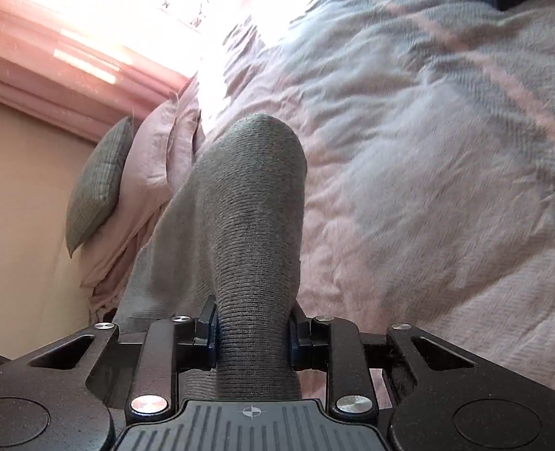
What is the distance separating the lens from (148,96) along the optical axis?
181.7 cm

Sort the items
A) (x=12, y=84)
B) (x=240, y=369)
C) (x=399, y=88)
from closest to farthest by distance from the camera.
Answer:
(x=240, y=369)
(x=399, y=88)
(x=12, y=84)

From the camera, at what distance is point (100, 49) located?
154.5cm

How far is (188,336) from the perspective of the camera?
9.8 cm

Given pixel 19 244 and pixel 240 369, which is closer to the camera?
pixel 240 369

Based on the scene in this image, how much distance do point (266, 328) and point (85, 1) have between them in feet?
6.40

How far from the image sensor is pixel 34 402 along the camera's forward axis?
0.05m

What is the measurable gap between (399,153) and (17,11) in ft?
6.55

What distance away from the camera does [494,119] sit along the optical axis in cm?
32.3

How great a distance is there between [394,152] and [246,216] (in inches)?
13.60

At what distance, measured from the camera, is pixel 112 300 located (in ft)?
3.77

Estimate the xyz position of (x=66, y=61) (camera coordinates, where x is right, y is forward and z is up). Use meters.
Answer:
(-1.152, 1.524, 0.912)

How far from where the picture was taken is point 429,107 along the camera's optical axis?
0.40 m

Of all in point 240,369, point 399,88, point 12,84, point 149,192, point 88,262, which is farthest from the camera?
point 12,84

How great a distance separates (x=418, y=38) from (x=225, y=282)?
1.669 ft

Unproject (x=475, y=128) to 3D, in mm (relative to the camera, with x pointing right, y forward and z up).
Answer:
(224, 337, 106)

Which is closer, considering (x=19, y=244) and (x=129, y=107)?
(x=19, y=244)

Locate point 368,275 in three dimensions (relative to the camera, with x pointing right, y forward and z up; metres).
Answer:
(0.107, 0.398, -0.058)

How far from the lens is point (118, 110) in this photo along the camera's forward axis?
187.6 cm

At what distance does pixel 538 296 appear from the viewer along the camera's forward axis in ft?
0.79

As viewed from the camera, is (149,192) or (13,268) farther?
(13,268)

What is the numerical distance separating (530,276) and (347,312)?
219 mm

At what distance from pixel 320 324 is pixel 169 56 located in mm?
1940
